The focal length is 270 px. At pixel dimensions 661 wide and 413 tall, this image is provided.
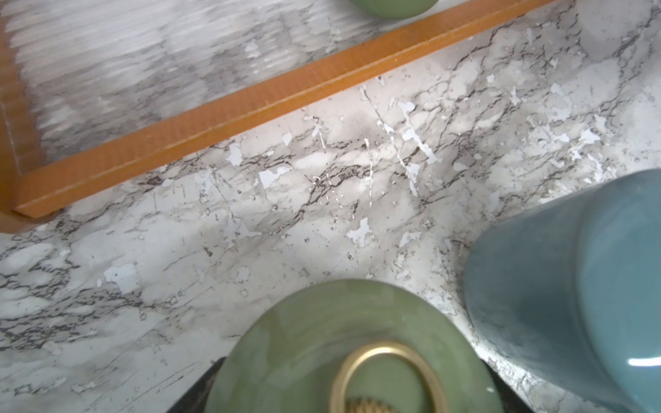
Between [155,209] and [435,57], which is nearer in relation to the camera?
[155,209]

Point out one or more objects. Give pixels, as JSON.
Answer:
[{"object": "green tea canister", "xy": [289, 367]}]

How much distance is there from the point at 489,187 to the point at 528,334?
89 millimetres

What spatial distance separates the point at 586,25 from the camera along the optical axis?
19.3 centimetres

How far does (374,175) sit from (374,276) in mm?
54

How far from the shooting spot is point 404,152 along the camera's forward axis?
0.542 feet

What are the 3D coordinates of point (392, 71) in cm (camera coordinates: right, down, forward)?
(4.1, -8.2, 17.9)

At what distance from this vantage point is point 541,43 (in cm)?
18.8

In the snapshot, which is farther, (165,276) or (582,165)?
(582,165)

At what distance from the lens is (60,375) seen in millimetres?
133

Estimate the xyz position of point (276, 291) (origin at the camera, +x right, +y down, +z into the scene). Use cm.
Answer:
(-2.8, 4.2, 14.4)

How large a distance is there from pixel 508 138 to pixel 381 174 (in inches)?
3.39

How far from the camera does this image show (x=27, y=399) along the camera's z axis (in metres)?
0.13

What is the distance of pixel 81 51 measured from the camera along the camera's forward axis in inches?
6.76

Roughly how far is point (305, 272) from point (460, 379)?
95mm

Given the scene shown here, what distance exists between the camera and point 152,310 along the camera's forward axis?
0.14 m

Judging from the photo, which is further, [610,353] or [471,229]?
[471,229]

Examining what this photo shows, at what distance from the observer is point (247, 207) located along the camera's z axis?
15.4 cm
